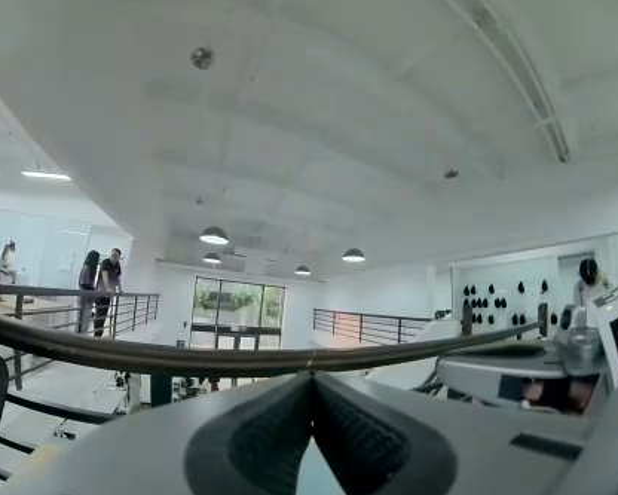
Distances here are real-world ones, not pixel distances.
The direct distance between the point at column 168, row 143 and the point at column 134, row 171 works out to 77 centimetres.
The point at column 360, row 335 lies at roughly 580 centimetres from the camera.
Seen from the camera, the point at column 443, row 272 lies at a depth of 528 centimetres.
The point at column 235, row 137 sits 335 centimetres from the camera.
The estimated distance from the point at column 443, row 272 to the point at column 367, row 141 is 396 centimetres.
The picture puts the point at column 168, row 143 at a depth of 335 centimetres.
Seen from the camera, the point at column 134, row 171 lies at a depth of 301 centimetres.
